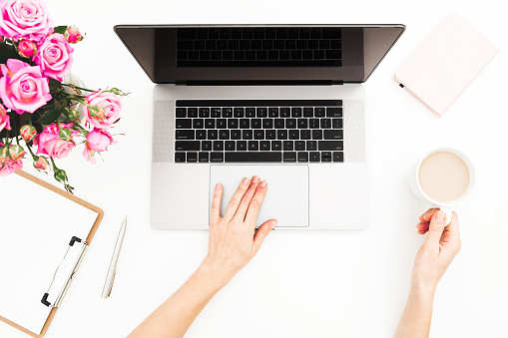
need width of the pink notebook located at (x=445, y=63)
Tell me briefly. roughly 10.3cm
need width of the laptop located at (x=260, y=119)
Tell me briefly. roughly 34.5cm
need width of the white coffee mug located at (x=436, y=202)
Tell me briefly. roughly 9.2cm
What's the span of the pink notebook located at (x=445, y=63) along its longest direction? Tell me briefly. 14.8cm.
